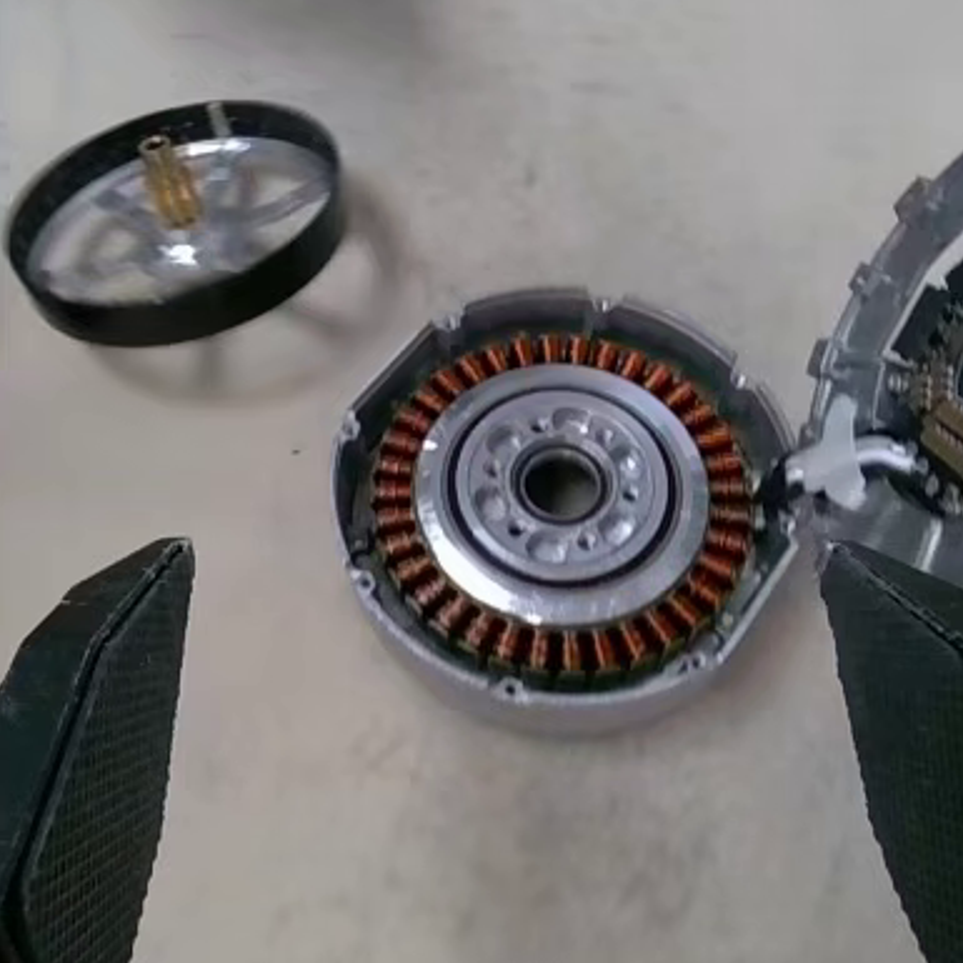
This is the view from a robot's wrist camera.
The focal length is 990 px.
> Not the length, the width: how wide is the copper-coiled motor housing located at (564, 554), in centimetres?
8.9 cm
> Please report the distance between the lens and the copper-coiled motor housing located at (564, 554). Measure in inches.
7.5 in
